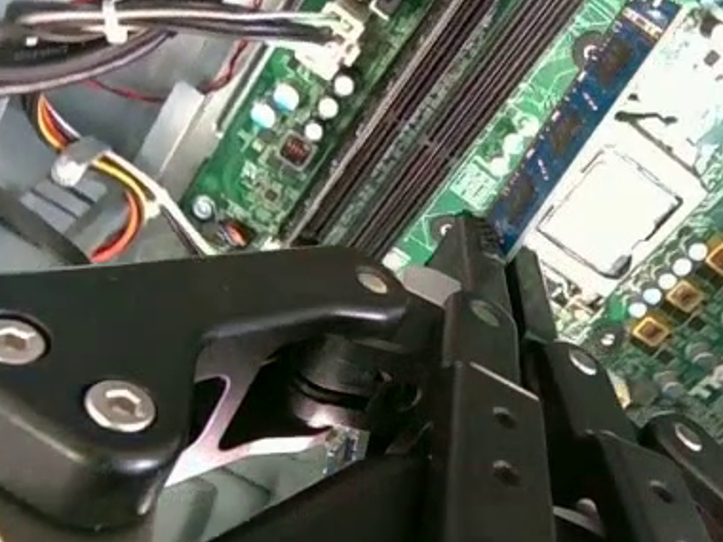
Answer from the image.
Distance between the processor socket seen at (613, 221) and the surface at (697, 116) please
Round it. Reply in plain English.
My estimate is 4 cm.
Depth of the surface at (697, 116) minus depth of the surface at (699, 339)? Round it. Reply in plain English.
-4 cm, approximately.
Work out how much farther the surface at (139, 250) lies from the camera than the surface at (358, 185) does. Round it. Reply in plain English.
Approximately 4 cm.
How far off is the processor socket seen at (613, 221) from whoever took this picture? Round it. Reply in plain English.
Approximately 25 cm.
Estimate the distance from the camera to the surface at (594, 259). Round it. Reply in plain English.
About 26 cm from the camera.
